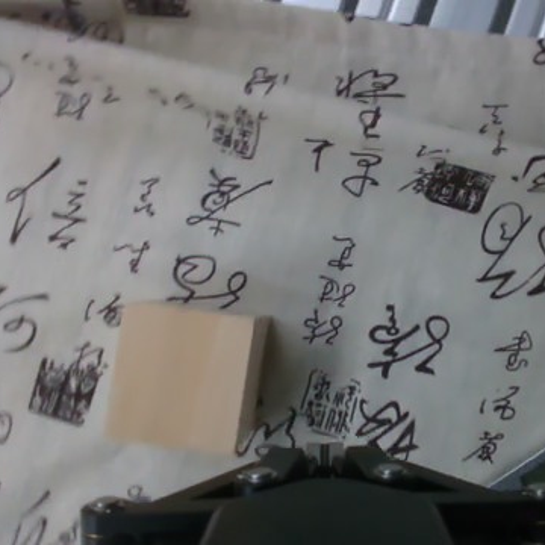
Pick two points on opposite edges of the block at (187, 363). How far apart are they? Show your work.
Physical size ≈ 5.9 cm
Opposite edges: (175, 447), (196, 311)
Size in the image = √((196 - 175)² + (447 - 311)²) = 138 px
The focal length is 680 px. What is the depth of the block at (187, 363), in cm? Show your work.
Depth = focal length · physical size / size in the image = 680 · 5.9 / 138 = 29.1 cm
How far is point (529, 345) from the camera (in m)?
0.35
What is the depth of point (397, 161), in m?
0.35
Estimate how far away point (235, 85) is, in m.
0.32
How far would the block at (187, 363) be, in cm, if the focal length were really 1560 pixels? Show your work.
Depth = focal length · physical size / size in the image = 1560 · 5.9 / 138 = 66.7 cm
